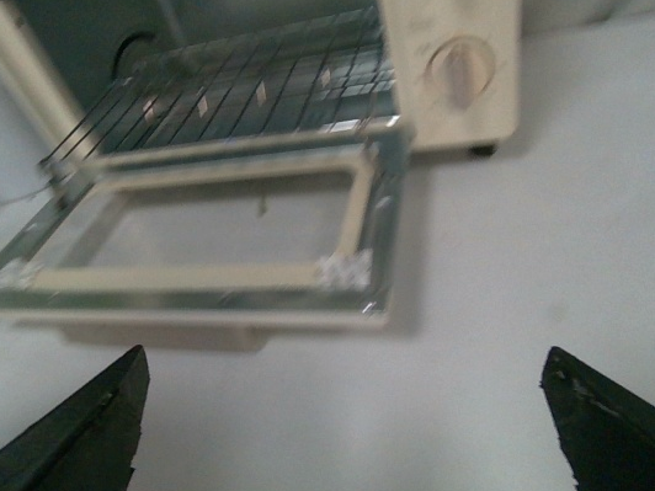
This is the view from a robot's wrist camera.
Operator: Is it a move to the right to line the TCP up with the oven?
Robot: yes
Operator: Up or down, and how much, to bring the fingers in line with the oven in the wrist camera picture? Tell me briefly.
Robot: Shift 1.5 inches up to line up.
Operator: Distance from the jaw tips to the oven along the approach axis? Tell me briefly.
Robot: Still 8.5 inches.
